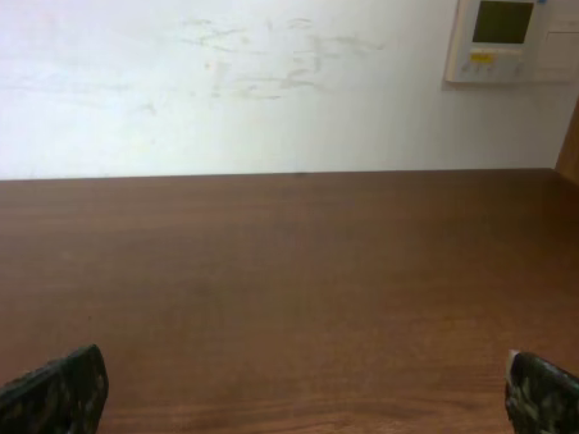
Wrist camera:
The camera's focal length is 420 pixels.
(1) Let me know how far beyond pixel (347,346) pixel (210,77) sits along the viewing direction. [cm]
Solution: About 22.8 cm
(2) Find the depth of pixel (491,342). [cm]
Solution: About 33.8 cm
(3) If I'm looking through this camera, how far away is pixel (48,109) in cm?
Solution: About 55.5 cm
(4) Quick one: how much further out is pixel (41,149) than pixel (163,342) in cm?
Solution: About 24.4 cm
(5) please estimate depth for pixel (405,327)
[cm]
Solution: About 35.4 cm
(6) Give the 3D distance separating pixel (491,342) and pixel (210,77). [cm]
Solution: About 45.9 cm
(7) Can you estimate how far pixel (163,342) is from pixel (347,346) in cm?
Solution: About 14.7 cm
